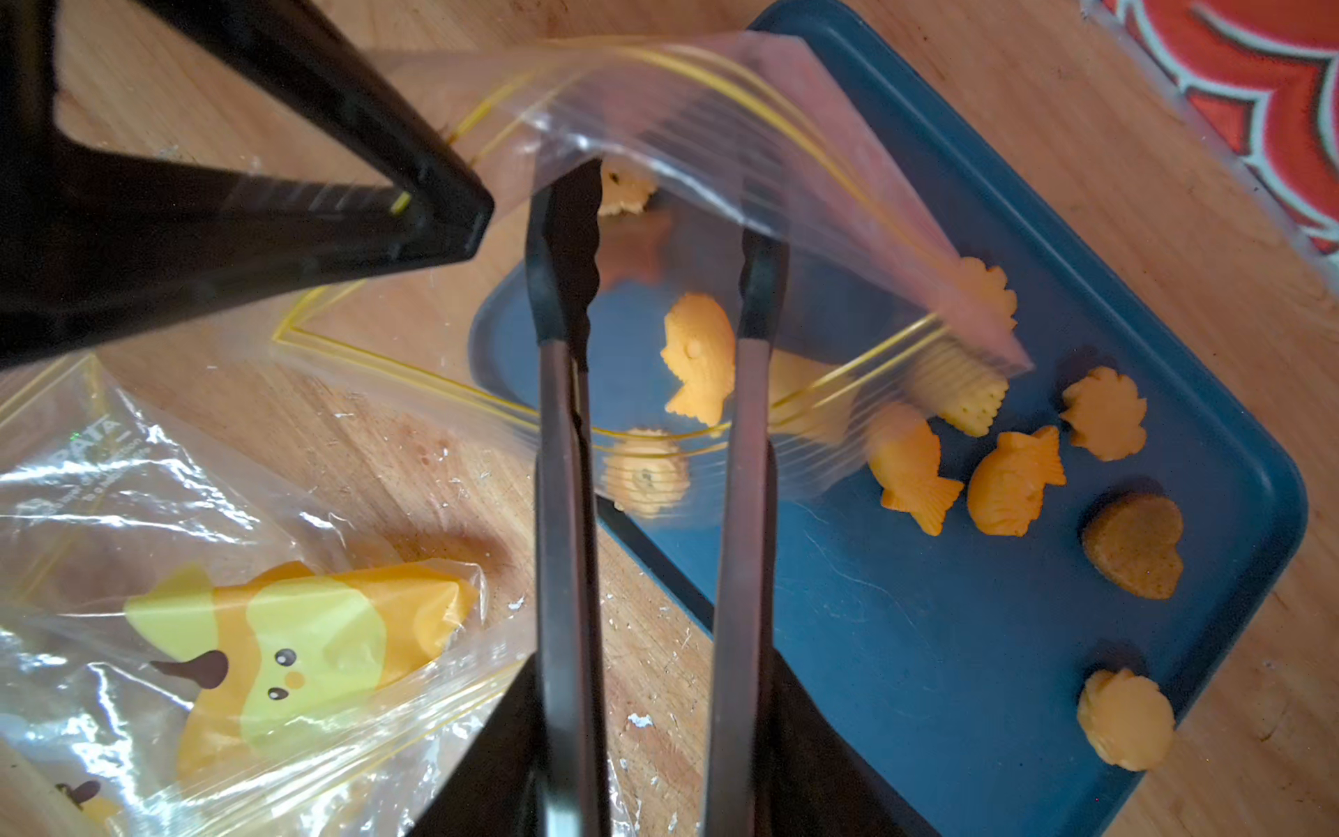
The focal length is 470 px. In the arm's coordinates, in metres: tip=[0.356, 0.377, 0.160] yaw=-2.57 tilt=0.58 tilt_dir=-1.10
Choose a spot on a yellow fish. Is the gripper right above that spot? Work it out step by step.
Yellow fish: pixel (1011, 478)
Where the gripper would land: (640, 552)
Gap right in the picture: about 0.178 m
Gap up in the picture: about 0.034 m
Picture right, in the arm's axes = (cos(yaw), sin(yaw)) = (cos(-2.57), sin(-2.57)) = (-0.841, -0.541)
Picture up, in the arm's axes = (-sin(yaw), cos(yaw)) = (0.541, -0.841)
Move = gap right * picture right + gap up * picture up = 0.178 * (-0.841, -0.541) + 0.034 * (0.541, -0.841) = (-0.131, -0.125) m
Target = tip + move = (0.356, 0.377) + (-0.131, -0.125) = (0.225, 0.252) m
Length of the move = sqrt((-0.131)^2 + (-0.125)^2) = 0.181 m
Lined up (within 0.02 m)? 0.181 >= 0.02, so no
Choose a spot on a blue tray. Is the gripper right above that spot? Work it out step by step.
Blue tray: pixel (941, 640)
Where the gripper would land: (640, 552)
Gap right in the picture: about 0.154 m
Gap up in the picture: about -0.042 m
Picture right, in the arm's axes = (cos(yaw), sin(yaw)) = (cos(-2.57), sin(-2.57)) = (-0.841, -0.541)
Picture up, in the arm's axes = (-sin(yaw), cos(yaw)) = (0.541, -0.841)
Move = gap right * picture right + gap up * picture up = 0.154 * (-0.841, -0.541) + (-0.042) * (0.541, -0.841) = (-0.152, -0.048) m
Target = tip + move = (0.356, 0.377) + (-0.152, -0.048) = (0.204, 0.329) m
Length of the move = sqrt((-0.152)^2 + (-0.048)^2) = 0.159 m
Lined up (within 0.02 m)? 0.159 >= 0.02, so no
